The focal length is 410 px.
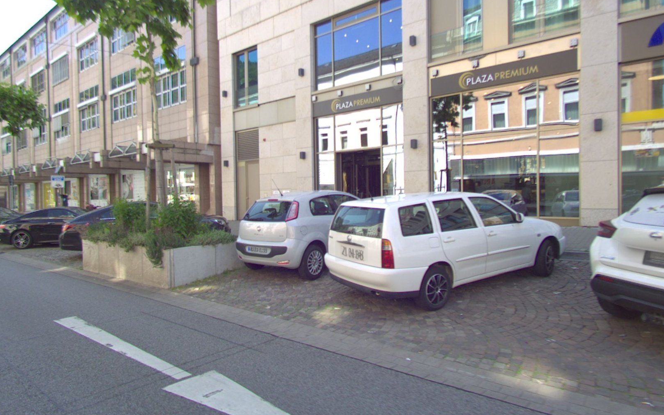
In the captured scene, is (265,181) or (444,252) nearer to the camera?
(444,252)

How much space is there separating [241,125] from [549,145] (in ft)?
82.9

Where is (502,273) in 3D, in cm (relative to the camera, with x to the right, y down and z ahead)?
(242, 91, 607)

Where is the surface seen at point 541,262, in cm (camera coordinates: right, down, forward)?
(319, 82, 656)

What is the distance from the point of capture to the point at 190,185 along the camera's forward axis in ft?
75.3

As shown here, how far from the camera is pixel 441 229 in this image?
17.9 feet

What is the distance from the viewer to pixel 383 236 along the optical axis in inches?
199

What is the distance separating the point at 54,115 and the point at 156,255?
3403cm

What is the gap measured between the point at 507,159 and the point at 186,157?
2712cm

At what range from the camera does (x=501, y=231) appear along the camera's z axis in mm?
6015

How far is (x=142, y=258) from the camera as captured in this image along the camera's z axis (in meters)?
7.49

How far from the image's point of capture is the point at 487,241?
5.82 m

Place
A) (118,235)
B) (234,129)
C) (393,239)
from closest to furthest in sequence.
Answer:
(393,239) → (118,235) → (234,129)

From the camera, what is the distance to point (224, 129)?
774 inches

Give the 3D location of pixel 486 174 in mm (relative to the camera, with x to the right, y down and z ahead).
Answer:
(13007, -2707, 35842)

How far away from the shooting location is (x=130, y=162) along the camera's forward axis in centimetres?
2222

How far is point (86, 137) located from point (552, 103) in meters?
35.4

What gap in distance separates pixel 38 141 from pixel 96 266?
3558 centimetres

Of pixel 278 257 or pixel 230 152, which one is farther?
pixel 230 152

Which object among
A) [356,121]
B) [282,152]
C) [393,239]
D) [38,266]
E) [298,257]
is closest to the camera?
[393,239]

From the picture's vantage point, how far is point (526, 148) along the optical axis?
34.0 meters

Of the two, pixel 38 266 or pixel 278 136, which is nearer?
pixel 38 266

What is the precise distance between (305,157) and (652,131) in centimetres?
1139
